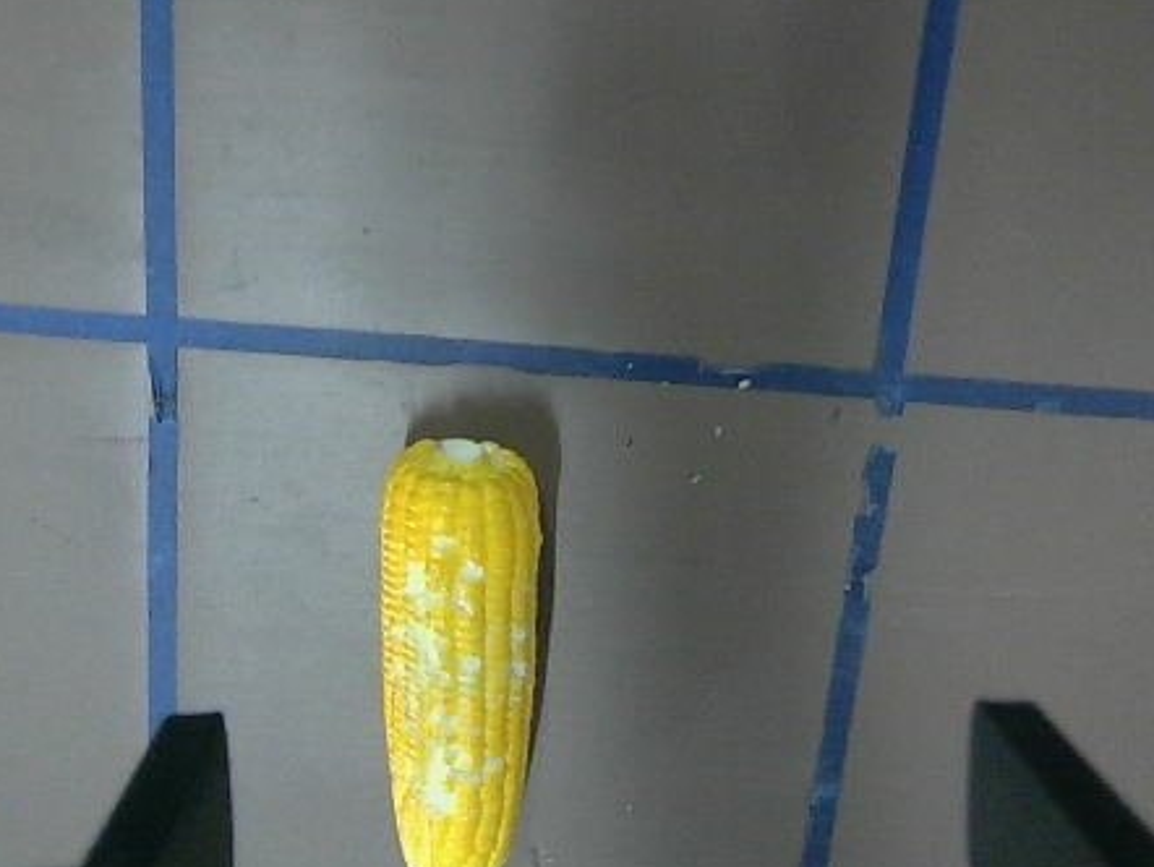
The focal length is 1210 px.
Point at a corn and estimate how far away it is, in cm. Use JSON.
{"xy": [463, 513], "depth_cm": 36.0}
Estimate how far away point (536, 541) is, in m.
0.377
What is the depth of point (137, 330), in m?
0.397
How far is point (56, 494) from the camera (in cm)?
41.2
